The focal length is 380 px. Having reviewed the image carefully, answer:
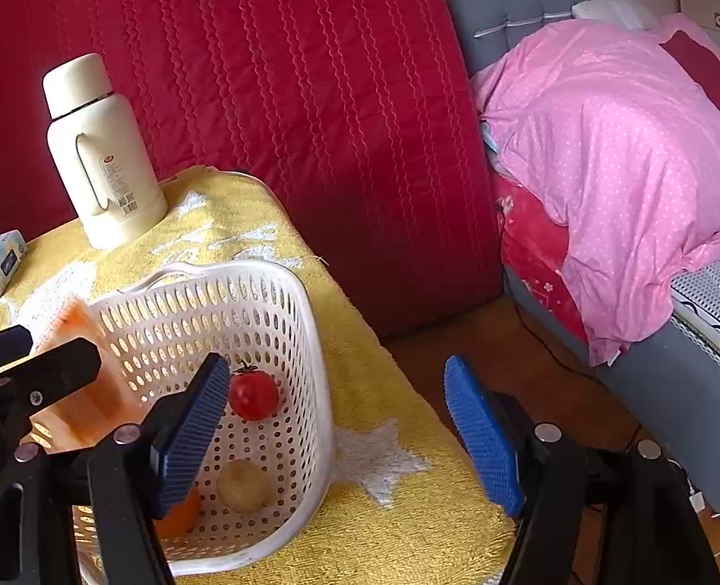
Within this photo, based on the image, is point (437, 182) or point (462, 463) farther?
point (437, 182)

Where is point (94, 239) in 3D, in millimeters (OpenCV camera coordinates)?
(-343, -63, 395)

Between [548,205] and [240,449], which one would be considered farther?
[548,205]

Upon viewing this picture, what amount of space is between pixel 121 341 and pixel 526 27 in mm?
1650

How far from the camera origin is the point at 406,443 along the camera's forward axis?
0.633 ft

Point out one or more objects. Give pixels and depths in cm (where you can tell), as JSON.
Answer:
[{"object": "bagged orange", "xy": [76, 399]}, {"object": "pale round fruit", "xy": [246, 484], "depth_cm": 15.5}, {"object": "white perforated basket", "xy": [313, 338], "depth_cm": 15.4}, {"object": "red tomato", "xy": [252, 393], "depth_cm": 19.7}]

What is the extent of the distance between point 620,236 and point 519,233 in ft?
1.263

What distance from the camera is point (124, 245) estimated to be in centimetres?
38.8

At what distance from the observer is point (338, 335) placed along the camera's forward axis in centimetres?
26.1

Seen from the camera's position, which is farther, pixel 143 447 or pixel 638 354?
pixel 638 354

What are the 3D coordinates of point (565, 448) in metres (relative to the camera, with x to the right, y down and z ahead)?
(0.047, 0.036, 0.072)

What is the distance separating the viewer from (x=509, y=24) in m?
1.098

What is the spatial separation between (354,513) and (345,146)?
90.7 centimetres

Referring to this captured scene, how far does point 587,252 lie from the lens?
78.2 cm

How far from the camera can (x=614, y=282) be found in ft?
2.419

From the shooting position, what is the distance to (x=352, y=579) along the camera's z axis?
13.5 cm

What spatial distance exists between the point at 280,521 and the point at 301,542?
1.5cm

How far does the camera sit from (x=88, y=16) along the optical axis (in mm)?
576
